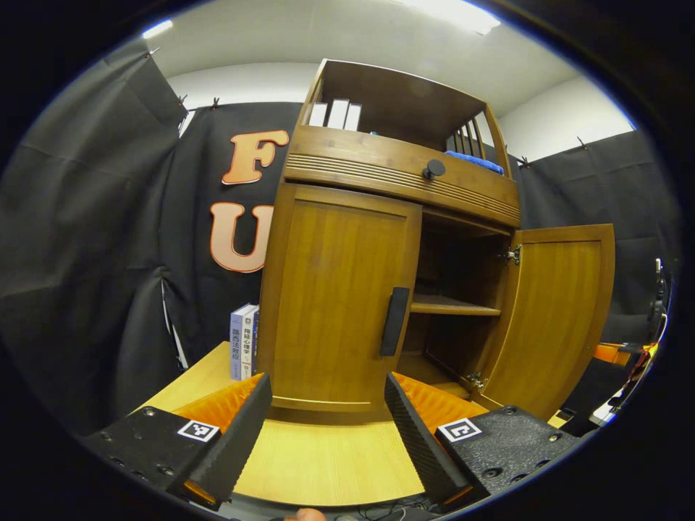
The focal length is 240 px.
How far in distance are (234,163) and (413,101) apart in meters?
0.806

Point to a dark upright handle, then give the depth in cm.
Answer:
[394, 321], 40.4 cm

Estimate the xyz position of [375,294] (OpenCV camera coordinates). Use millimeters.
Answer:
(53, 73, 427)

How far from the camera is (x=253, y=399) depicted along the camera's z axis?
10.4 centimetres

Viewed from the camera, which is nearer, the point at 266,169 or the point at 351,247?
the point at 351,247

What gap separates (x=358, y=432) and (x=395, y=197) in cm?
62.4

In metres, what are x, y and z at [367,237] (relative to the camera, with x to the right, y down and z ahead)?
(0.037, -0.048, 0.423)

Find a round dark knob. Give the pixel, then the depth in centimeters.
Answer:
[433, 169], 40.8 centimeters

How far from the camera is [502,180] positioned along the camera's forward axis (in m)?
0.478

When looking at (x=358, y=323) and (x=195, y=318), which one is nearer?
(x=358, y=323)

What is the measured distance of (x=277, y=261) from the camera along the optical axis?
0.397 metres

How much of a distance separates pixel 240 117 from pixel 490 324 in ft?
4.576

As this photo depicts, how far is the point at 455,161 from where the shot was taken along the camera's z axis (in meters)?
0.460

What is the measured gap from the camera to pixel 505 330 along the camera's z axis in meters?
0.457

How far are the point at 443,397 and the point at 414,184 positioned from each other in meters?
0.435

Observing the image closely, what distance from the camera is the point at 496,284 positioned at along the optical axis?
52.9cm

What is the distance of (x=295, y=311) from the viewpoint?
406 millimetres

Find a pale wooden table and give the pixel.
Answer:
(331, 470)

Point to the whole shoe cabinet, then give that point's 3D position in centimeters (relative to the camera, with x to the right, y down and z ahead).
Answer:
(375,217), at (5.3, -9.1, 42.5)

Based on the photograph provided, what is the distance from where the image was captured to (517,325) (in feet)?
1.388

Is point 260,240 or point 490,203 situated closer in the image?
point 490,203
